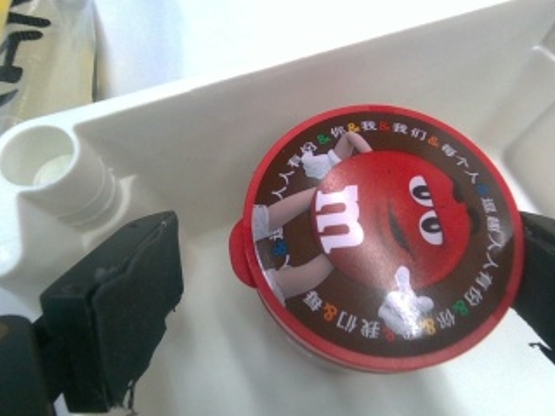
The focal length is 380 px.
The candy tub is roughly 2.5 in across.
Relative to the camera, the candy tub sits at a depth of 3.2 in.
